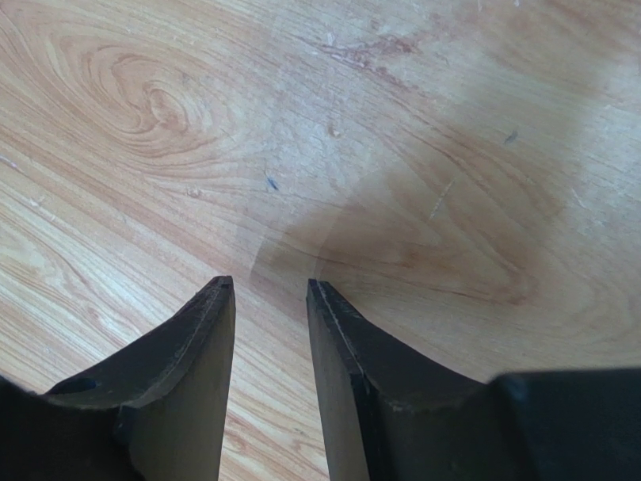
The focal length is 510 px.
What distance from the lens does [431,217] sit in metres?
0.13

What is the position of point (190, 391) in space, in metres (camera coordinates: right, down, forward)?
(-0.019, 0.022, 0.072)

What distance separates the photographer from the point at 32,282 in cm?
20.1

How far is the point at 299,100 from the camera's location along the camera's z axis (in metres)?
0.13

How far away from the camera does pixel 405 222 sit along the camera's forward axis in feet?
0.44

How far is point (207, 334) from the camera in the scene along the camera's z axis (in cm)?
9.9

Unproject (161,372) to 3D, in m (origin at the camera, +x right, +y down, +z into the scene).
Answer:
(-0.025, 0.021, 0.080)

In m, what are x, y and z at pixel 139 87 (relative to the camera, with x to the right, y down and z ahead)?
(-0.054, -0.046, 0.148)

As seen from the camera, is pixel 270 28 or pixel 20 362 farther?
pixel 20 362

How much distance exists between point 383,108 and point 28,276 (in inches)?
6.36

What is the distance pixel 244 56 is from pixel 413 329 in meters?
0.09

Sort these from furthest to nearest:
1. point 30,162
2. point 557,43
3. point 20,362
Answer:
point 20,362
point 30,162
point 557,43

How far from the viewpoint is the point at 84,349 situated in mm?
204

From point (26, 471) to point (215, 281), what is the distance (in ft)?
0.35

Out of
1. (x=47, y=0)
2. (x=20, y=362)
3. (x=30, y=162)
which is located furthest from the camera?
(x=20, y=362)

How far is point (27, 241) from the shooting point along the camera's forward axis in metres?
0.19

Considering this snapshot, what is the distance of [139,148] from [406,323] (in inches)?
3.81

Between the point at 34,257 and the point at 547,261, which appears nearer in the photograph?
the point at 547,261

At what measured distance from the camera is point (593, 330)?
0.423 feet

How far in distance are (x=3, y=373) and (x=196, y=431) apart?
0.689 ft

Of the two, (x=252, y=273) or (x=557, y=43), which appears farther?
(x=252, y=273)

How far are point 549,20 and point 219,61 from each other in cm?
8.0

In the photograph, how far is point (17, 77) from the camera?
16.4 cm
